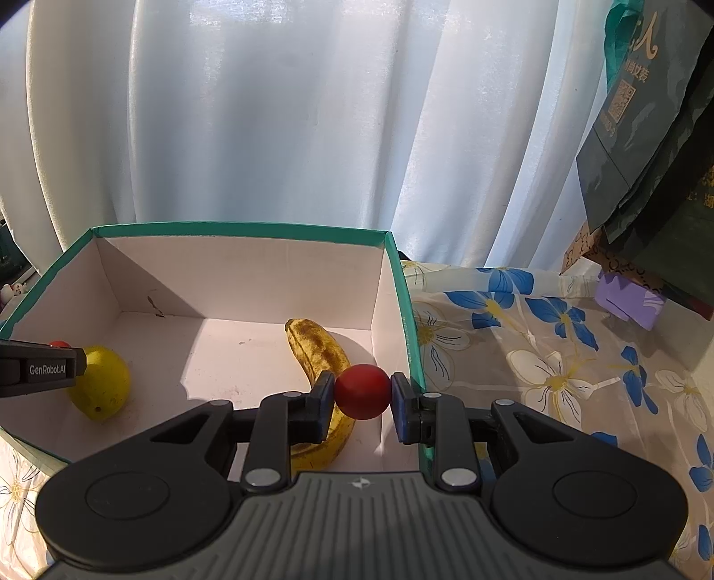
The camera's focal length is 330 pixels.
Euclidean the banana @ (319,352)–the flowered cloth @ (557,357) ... 0.257 m
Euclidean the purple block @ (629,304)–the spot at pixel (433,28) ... 0.365 m
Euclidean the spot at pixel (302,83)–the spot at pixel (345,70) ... 0.048 m
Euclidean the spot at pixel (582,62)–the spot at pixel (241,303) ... 0.486 m
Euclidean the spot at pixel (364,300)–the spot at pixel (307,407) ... 0.204 m
